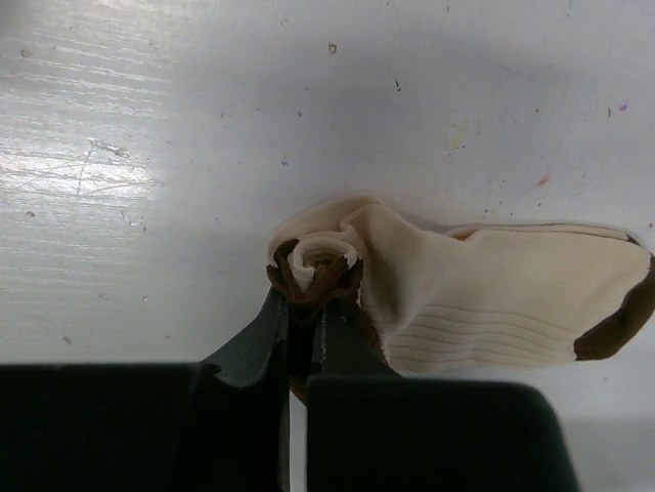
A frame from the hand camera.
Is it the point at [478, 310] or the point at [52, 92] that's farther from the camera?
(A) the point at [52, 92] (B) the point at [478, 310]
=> B
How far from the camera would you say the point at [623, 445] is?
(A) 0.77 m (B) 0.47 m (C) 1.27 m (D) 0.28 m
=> D
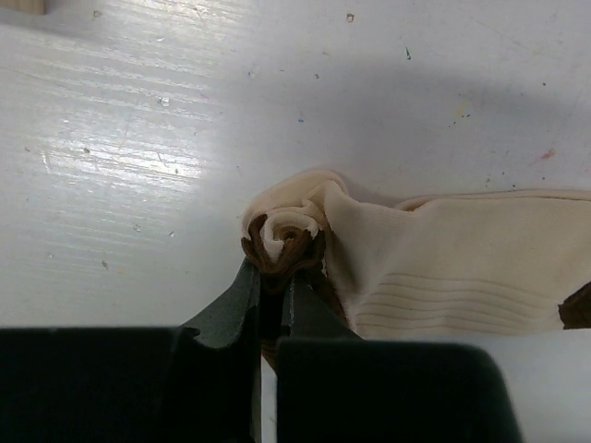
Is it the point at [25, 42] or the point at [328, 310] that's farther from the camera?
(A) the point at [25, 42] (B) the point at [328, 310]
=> A
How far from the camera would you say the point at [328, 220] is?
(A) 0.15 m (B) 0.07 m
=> A
